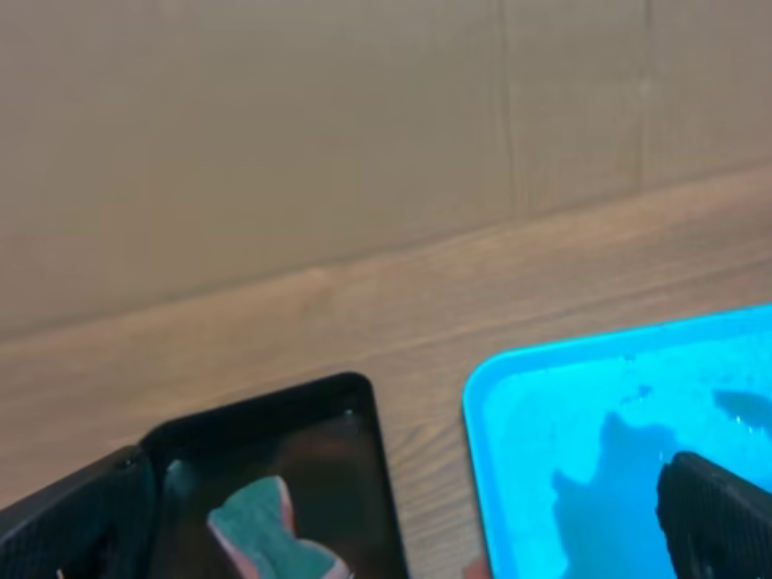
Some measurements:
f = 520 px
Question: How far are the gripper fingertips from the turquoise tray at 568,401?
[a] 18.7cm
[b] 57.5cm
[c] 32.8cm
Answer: c

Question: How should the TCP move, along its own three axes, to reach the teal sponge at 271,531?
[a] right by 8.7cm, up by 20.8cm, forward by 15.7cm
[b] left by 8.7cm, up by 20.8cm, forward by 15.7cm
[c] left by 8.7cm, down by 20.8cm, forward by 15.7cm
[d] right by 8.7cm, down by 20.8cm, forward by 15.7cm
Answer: c

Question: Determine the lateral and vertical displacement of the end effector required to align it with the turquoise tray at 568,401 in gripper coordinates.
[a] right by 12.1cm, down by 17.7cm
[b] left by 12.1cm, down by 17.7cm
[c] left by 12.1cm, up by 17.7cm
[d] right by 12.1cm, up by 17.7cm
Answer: a

